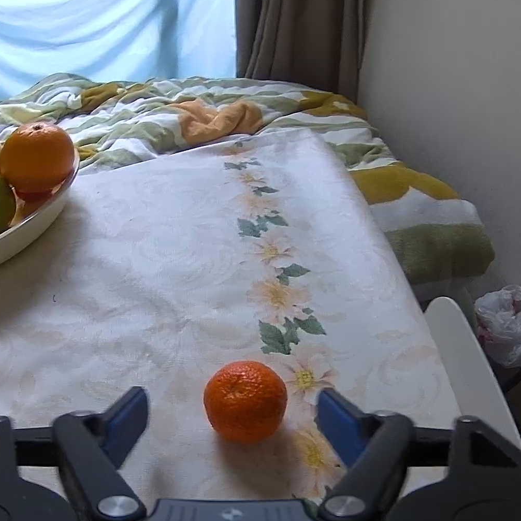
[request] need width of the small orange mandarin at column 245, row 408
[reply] Roughly 3.5 cm.
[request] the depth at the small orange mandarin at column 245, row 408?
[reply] About 15.0 cm from the camera.
